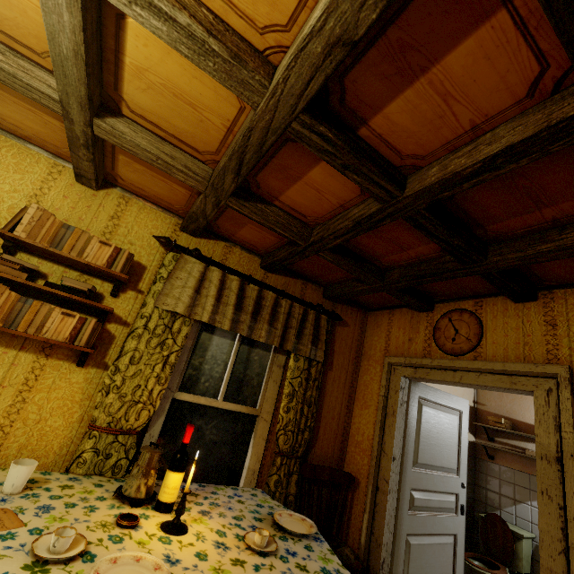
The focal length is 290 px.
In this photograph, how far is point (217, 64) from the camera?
113 cm

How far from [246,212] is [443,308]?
7.09 ft

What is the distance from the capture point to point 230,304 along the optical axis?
254 centimetres

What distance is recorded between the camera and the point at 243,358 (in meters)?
2.80

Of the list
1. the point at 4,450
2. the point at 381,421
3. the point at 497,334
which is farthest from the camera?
the point at 381,421

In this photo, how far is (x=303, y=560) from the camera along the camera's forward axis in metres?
1.57

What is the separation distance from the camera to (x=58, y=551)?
3.79 feet

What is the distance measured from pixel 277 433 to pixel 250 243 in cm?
181

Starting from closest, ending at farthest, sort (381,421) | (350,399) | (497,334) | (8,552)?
(8,552), (497,334), (381,421), (350,399)

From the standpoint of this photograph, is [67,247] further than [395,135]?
Yes

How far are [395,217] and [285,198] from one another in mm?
751

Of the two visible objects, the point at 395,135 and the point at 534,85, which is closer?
the point at 534,85

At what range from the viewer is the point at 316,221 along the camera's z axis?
2172 mm

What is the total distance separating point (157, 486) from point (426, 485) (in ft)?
8.25

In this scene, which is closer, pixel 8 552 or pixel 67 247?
pixel 8 552

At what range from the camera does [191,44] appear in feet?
3.57

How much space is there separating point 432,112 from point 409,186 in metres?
0.37

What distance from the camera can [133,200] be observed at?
96.7 inches

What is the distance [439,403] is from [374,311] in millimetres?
1226

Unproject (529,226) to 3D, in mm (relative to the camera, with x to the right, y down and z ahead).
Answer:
(1423, -355, 1684)

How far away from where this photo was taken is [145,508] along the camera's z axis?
167 centimetres

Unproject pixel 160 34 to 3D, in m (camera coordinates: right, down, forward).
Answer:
(-0.47, -0.95, 1.08)

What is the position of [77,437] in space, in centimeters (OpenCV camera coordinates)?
(-147, 105, 201)
